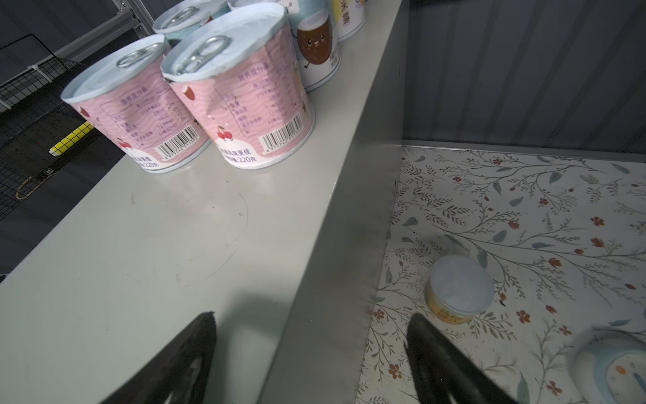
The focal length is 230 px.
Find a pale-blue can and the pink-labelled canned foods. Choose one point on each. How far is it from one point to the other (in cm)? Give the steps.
Pale-blue can: pixel (314, 39), depth ≈ 16.4 cm
Pink-labelled canned foods: pixel (241, 87), depth ≈ 11.3 cm
Gap across the image ≈ 6.7 cm
Depth gap = 16.4 − 11.3 = 5.1 cm
Distance = √(gap across the image² + depth gap²) = √(6.7² + 5.1²) = 8.4 cm
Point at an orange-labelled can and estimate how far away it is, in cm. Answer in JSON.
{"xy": [458, 291], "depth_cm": 30.9}
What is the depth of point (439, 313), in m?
0.346
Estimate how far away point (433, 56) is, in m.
0.449
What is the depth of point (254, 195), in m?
0.139
